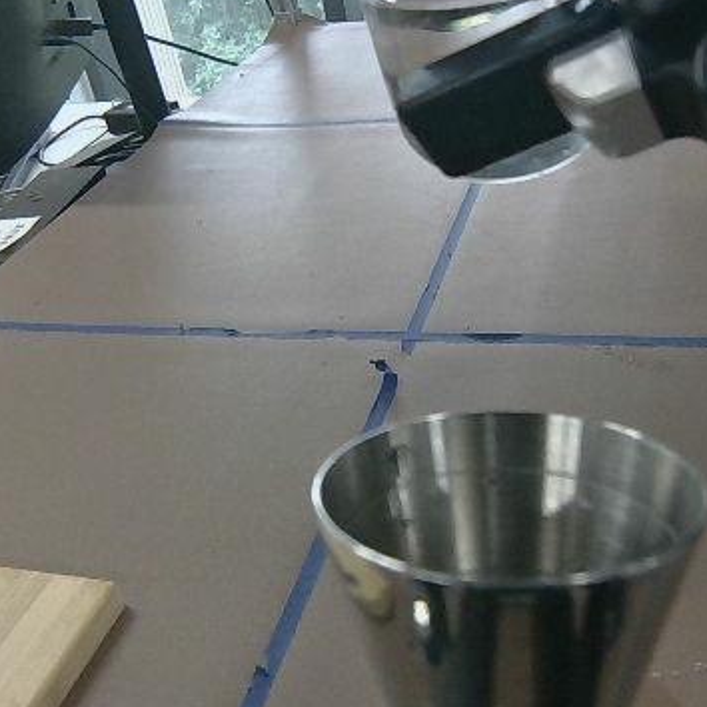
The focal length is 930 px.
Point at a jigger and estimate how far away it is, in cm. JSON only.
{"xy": [510, 588], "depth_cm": 15.9}
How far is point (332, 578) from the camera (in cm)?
45.9
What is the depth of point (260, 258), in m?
0.76
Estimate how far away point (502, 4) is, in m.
0.16
